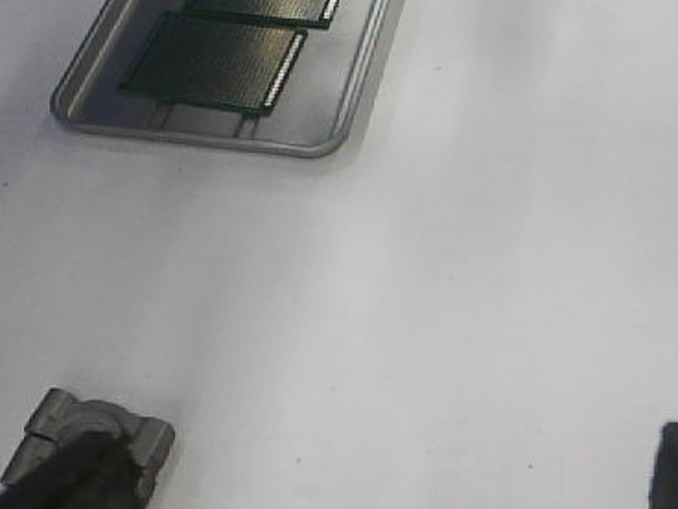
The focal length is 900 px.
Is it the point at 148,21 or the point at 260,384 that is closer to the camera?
the point at 260,384

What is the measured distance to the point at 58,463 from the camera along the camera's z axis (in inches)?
3.92

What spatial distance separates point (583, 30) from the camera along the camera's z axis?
445mm

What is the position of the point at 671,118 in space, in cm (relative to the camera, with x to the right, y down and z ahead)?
(15.0, -6.1, 40.4)

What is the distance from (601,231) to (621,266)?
1.9 cm

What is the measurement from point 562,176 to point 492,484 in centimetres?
14.6

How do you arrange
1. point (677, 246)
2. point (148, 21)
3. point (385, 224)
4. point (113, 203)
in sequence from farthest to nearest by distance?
point (148, 21) → point (113, 203) → point (385, 224) → point (677, 246)

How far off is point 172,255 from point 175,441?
8.8 centimetres

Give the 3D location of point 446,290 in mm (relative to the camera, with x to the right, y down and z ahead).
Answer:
(44, 15, 364)

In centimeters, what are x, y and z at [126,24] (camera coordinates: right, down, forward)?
(-11.1, -11.9, 48.3)

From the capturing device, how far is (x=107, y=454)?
10.3 cm

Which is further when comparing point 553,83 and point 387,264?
point 553,83

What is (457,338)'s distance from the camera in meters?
0.350

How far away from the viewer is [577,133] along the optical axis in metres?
0.405

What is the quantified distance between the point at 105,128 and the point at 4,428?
150mm

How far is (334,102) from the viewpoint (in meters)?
0.433

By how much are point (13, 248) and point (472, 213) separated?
0.201 metres

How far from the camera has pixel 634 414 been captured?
1.059 feet

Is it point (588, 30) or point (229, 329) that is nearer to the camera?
point (229, 329)

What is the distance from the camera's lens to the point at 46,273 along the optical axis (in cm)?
39.4

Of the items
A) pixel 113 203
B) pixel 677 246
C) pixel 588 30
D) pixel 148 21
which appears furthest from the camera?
pixel 148 21

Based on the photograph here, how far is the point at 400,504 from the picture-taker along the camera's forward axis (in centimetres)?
31.4

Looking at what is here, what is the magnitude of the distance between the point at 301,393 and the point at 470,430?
6.6 cm
